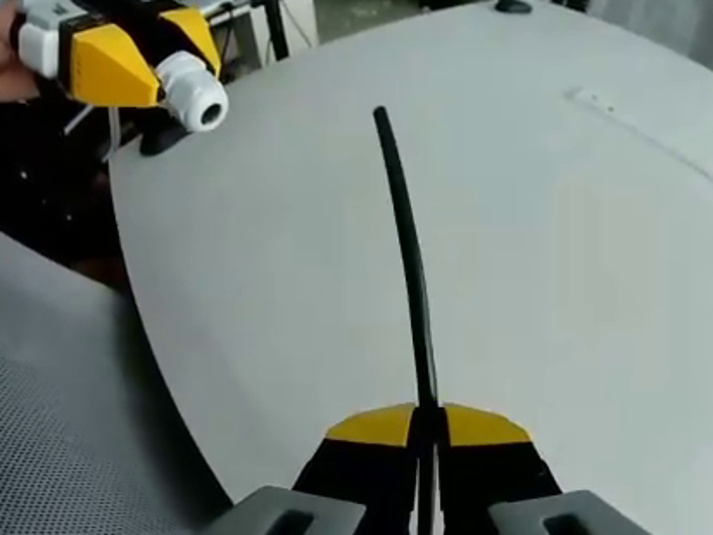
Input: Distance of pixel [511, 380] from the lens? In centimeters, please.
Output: 21.5 cm
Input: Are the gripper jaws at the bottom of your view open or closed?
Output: Closed
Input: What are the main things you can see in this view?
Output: Black cable, white table, yellow-and-black grippers, white cable gland
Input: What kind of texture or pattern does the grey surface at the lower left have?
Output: A fine mesh-like pattern
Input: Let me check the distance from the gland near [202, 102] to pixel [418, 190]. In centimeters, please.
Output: 25.4 cm
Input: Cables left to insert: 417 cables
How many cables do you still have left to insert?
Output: 417 cables
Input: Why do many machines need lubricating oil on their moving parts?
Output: Oil reduces friction and wear between the parts as they move.
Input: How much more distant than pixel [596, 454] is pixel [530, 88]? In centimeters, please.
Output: 26.3 cm
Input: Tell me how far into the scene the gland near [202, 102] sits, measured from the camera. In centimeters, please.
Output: 10.3 cm
